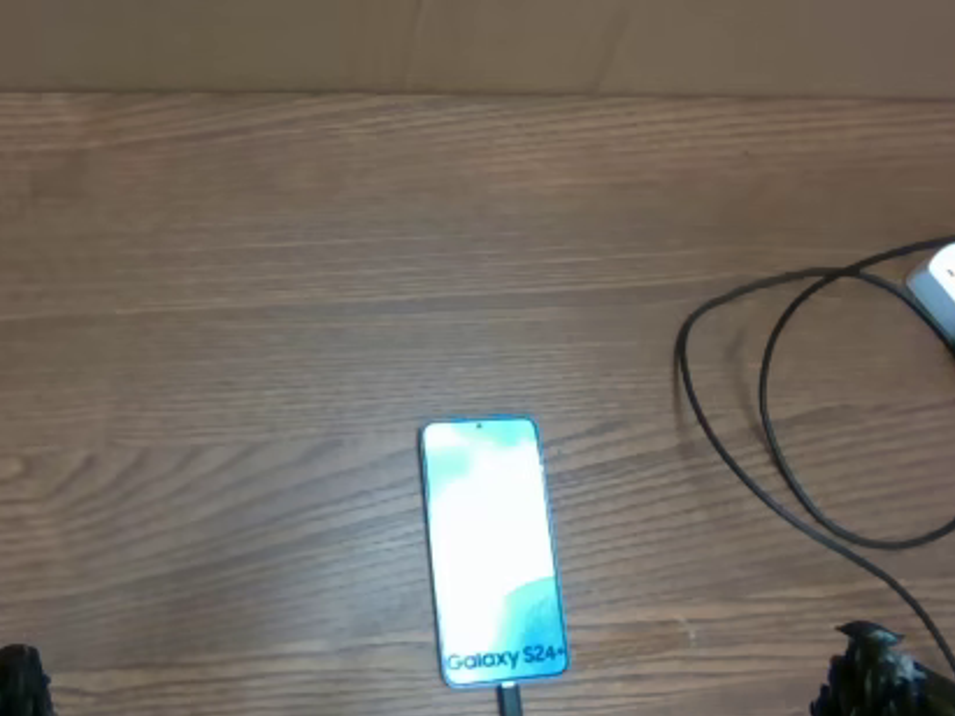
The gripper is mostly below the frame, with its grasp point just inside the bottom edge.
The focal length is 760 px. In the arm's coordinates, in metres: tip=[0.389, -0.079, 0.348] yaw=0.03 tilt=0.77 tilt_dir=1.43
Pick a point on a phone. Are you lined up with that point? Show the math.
Phone: at (493, 566)
Where the gripper would land, going straight down: (309, 662)
Offset right in the image ≈ 0.106 m
Offset up in the image ≈ 0.057 m
Image right, in the arm's axes = (cos(yaw), sin(yaw)) = (cos(0.03), sin(0.03)) = (1.000, 0.030)
Image up, in the arm's axes = (-sin(yaw), cos(yaw)) = (-0.030, 1.000)
Move = offset right × image right + offset up × image up = 0.106 × (1.000, 0.030) + 0.057 × (-0.030, 1.000) = (0.104, 0.060) m
Target = tip + move = (0.389, -0.079) + (0.104, 0.060) = (0.493, -0.019) m
Distance to move = √(0.104² + 0.060²) = 0.120 m
Lined up (within 0.02 m)? 0.120 ≥ 0.02, so no
